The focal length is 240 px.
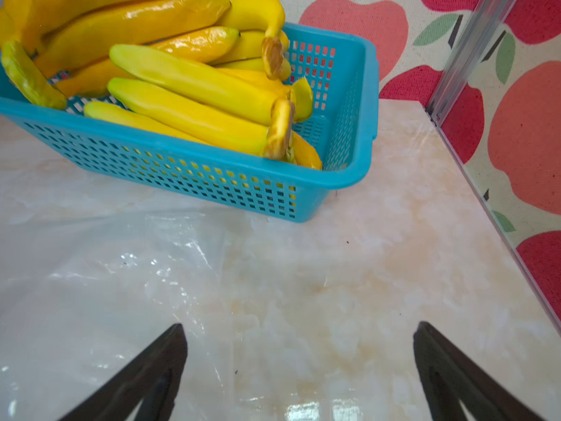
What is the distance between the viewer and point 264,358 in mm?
197

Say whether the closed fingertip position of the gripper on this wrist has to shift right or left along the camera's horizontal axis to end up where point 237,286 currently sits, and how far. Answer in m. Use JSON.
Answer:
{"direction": "left", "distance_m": 0.047}

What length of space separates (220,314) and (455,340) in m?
0.215

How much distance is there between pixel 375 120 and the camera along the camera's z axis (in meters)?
0.207

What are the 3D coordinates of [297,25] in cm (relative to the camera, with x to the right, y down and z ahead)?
(2.4, -22.7, 30.3)

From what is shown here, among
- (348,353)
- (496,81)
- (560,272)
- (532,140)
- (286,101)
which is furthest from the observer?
(496,81)

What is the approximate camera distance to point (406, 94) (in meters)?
0.433

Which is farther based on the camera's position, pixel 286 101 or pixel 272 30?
pixel 272 30

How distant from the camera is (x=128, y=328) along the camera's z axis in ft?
0.683

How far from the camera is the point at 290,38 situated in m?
0.308

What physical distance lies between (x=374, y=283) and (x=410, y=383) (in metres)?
0.079

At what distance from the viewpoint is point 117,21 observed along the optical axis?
0.833ft

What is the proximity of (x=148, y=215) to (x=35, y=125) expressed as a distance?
0.375ft

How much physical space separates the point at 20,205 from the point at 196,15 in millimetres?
274

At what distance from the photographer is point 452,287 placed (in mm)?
236

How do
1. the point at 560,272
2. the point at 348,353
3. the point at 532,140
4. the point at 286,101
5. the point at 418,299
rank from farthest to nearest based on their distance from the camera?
the point at 532,140
the point at 560,272
the point at 418,299
the point at 348,353
the point at 286,101

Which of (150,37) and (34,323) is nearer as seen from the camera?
(34,323)

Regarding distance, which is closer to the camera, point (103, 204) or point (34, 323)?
point (34, 323)

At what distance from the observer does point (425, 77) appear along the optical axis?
1.331ft

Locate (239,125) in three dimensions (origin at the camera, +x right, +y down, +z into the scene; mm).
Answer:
(-37, -75, 223)

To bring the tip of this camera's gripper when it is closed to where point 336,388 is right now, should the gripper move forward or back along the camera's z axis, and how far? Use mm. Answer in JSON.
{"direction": "forward", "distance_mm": 90}

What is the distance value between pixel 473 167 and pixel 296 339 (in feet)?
1.345

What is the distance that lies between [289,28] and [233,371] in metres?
0.359

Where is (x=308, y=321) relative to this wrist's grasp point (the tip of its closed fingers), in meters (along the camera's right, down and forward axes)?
(0.019, 0.045, 0.118)

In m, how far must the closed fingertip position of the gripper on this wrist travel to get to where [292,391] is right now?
0.120

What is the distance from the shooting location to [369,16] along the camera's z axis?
0.354m

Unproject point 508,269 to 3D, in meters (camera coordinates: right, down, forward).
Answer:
(0.257, 0.062, 0.249)
